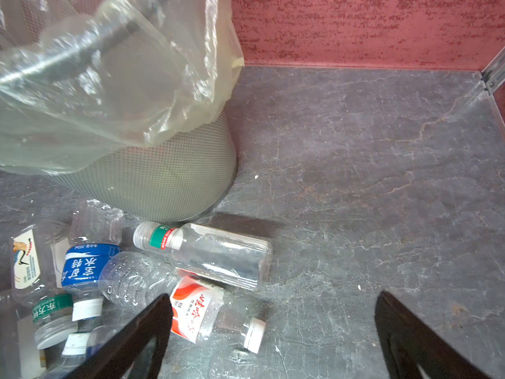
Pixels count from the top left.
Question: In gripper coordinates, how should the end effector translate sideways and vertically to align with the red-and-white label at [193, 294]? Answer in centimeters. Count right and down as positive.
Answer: -9.4, 14.6

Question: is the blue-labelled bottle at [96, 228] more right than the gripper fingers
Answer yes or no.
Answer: no

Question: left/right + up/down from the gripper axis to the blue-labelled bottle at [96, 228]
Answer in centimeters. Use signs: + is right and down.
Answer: -25.8, 11.1

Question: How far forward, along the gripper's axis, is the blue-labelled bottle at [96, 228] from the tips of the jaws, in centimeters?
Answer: 19.8

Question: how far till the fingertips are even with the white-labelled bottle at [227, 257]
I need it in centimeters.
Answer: 14.4

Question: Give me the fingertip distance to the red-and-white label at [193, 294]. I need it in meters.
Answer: 0.210

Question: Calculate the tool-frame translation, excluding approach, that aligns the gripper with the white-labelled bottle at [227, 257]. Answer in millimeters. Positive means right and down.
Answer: -53, 115

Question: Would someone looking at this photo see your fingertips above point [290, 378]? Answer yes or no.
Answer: yes

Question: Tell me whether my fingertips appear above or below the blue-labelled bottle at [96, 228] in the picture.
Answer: below

